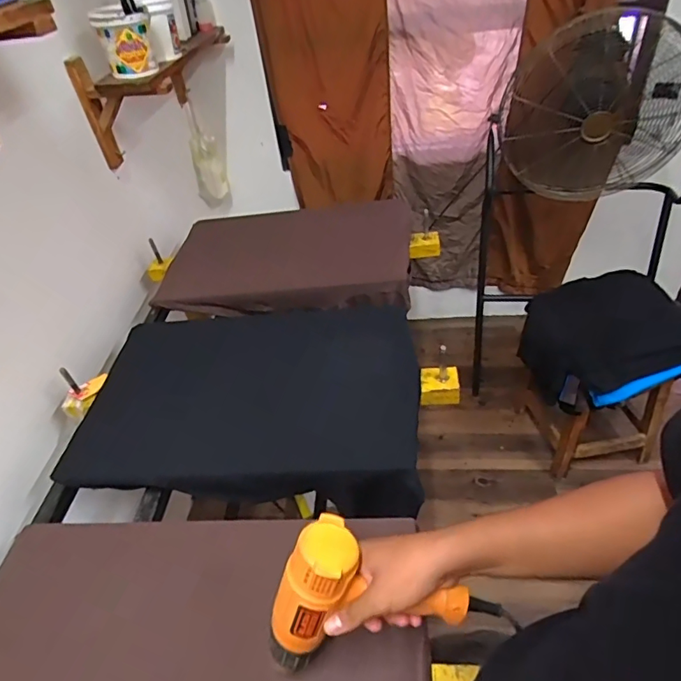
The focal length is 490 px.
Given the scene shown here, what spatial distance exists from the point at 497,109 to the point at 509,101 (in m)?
0.066

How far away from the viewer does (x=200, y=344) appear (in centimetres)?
108.0

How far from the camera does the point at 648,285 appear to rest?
1524 millimetres

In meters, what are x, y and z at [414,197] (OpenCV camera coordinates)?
(0.293, -0.563, 1.949)

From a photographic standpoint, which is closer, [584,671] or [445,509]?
[584,671]

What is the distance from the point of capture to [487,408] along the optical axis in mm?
1907

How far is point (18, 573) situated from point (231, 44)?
62.04 inches

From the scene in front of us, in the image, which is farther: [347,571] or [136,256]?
[136,256]

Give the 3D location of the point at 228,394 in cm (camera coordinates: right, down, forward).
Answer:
(-23.4, 11.3, 103.2)

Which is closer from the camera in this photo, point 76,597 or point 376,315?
point 76,597

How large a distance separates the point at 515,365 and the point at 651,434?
0.556m

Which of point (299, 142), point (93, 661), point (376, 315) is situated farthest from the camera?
point (299, 142)

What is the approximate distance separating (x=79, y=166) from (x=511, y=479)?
5.210 ft

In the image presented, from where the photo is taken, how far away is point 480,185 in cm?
180.1

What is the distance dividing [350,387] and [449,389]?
0.210m

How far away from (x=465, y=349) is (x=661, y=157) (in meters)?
0.959

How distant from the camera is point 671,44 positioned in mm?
1212

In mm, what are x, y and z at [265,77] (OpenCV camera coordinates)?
(-253, -888, 1666)

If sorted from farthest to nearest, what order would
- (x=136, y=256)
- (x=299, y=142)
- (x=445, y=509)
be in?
(x=299, y=142) → (x=445, y=509) → (x=136, y=256)

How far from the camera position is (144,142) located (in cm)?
141.1

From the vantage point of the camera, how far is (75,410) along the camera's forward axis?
1.007 m

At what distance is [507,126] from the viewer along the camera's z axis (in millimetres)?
1482

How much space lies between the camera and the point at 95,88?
113.9cm
